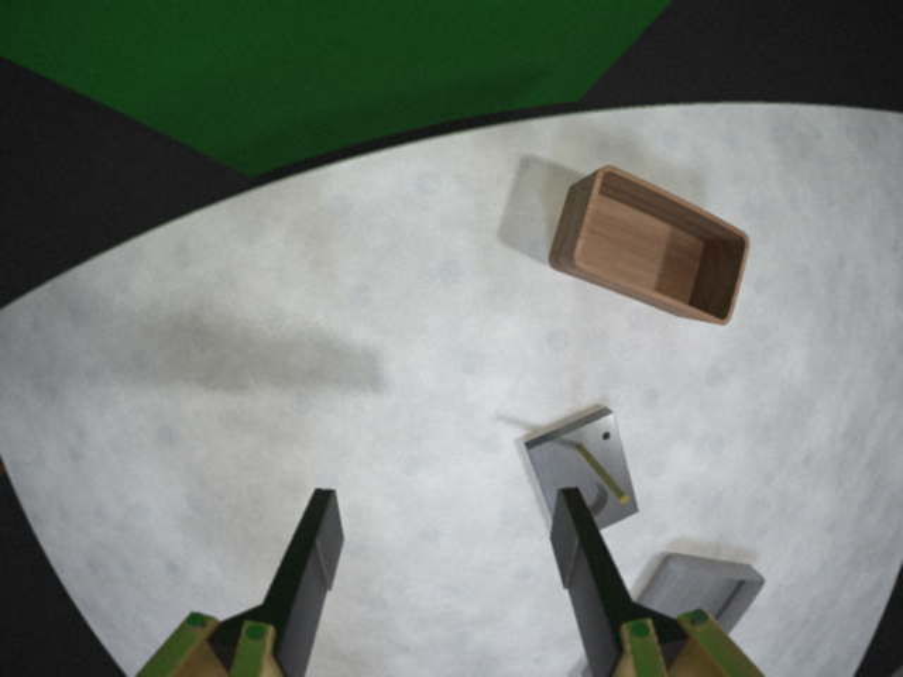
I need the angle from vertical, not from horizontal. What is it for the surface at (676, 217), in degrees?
0 degrees.
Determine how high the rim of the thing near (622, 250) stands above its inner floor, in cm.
4 cm.
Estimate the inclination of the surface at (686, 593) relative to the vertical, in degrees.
90 degrees.
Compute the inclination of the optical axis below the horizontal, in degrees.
81 degrees.
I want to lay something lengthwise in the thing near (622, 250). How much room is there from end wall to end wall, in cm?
9 cm.
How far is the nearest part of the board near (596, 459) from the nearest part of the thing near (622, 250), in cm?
6 cm.
